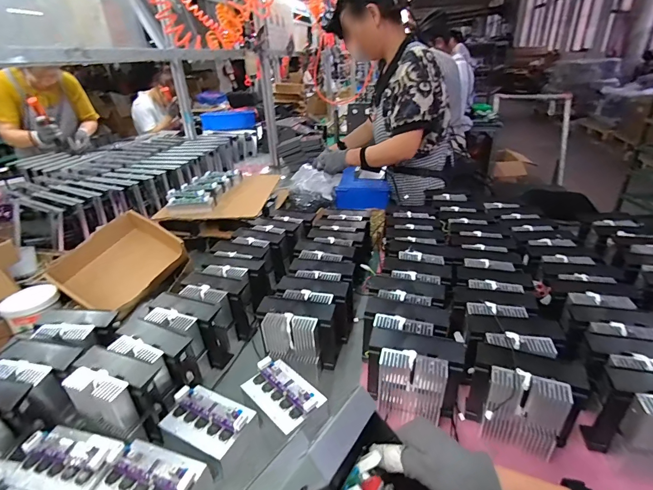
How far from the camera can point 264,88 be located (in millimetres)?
1635

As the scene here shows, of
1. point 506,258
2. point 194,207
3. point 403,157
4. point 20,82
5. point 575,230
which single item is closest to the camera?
point 506,258

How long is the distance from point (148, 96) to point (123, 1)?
3.776 ft

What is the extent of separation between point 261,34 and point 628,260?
149.6 centimetres

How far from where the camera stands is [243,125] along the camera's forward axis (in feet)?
6.807

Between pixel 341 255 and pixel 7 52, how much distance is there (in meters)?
0.661

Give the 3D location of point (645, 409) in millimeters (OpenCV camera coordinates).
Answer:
(378, 195, 424)

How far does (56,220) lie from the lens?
1043 millimetres

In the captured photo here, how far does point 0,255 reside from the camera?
76.3 cm

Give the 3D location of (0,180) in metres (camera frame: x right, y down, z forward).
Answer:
(-1.323, -0.261, 1.454)

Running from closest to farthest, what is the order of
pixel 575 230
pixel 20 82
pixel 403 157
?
1. pixel 575 230
2. pixel 403 157
3. pixel 20 82

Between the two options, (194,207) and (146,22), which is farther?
(146,22)

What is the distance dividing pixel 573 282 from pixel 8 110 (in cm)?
234.9

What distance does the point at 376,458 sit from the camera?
37.0 centimetres

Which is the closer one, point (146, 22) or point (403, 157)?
point (403, 157)

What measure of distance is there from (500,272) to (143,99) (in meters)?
2.648

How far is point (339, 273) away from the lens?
0.712 meters

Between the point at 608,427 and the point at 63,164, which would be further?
the point at 63,164

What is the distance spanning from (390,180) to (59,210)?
1.041m

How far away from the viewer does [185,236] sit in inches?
40.84

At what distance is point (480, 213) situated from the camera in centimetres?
91.1

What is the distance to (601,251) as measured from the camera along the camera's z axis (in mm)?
804

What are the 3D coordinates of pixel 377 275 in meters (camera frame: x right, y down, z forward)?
(0.098, 0.060, 0.696)
